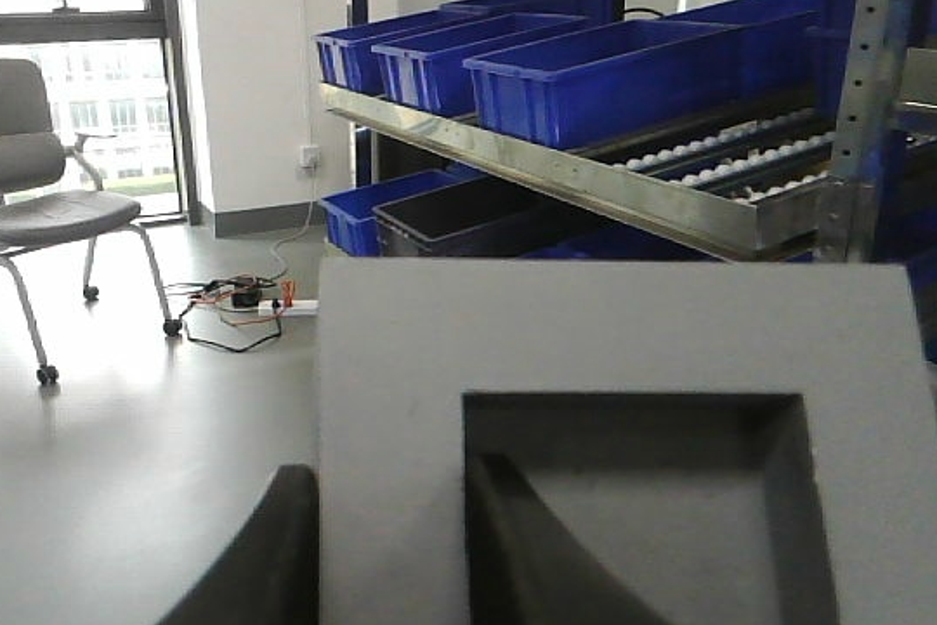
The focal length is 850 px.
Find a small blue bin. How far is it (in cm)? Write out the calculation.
Pixel: (583, 87)
Edges: (480, 113), (737, 49)
Size in the image = sqrt((737 - 480)^2 + (113 - 49)^2) = 265 px
Real size: about 52.7 cm
Distance from the camera = focal length * real size / size in the image = 850 * 52.7 / 265 = 169.0 cm
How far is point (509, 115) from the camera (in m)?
1.782
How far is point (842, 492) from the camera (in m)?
0.118
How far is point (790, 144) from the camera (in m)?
1.603
